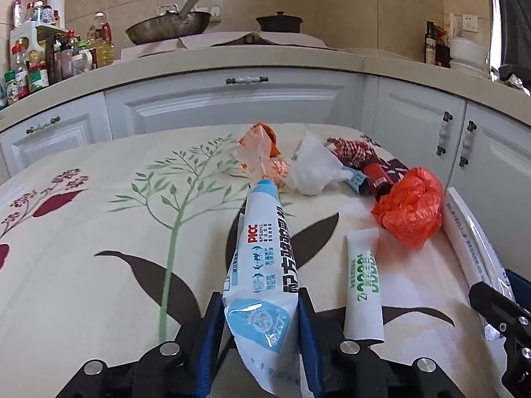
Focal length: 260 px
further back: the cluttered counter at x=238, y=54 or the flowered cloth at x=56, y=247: cluttered counter
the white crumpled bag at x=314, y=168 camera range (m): 0.214
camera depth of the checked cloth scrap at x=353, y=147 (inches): 10.4
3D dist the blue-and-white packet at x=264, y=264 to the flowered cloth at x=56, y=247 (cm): 19.2
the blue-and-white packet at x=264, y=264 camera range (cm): 12.2
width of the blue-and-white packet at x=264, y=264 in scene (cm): 3.4
